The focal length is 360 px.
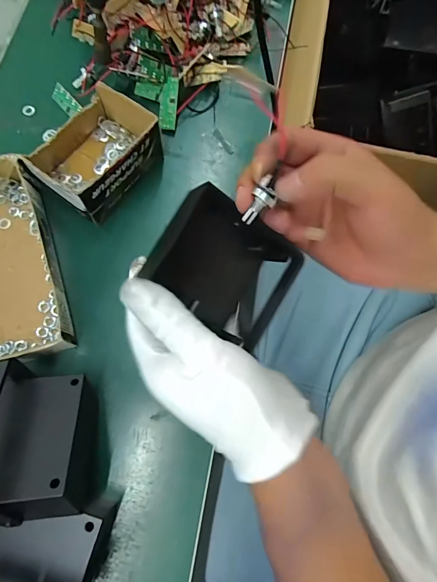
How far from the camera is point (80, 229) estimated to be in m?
0.332

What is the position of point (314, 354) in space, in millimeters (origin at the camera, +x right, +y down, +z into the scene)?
(116, 77, 438)

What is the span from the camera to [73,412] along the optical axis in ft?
0.834

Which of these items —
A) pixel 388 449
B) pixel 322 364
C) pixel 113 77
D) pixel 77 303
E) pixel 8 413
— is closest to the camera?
pixel 8 413

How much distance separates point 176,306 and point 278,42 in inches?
14.92

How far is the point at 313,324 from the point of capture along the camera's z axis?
44.5cm

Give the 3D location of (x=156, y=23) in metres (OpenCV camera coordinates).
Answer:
(-0.060, -0.257, 0.348)

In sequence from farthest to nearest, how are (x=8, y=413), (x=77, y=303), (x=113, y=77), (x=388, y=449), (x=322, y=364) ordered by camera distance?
1. (x=322, y=364)
2. (x=113, y=77)
3. (x=77, y=303)
4. (x=388, y=449)
5. (x=8, y=413)

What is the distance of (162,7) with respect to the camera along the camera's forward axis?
32.9cm

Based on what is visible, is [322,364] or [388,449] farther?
[322,364]

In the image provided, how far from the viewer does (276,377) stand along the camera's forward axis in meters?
0.241

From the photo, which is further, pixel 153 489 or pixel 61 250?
pixel 61 250

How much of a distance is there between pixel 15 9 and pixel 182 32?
0.209m

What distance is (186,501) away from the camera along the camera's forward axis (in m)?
0.285

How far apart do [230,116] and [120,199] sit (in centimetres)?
15.3

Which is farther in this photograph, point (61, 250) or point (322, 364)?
point (322, 364)

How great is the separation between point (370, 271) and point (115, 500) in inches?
10.13

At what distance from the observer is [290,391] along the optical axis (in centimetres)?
23.9

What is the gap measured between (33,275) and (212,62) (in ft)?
0.918

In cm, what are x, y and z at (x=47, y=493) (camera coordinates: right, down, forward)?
(-10.1, 11.9, 21.4)

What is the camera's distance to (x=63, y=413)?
0.254 metres

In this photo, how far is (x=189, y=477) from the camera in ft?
0.950

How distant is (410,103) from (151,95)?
10.91 inches
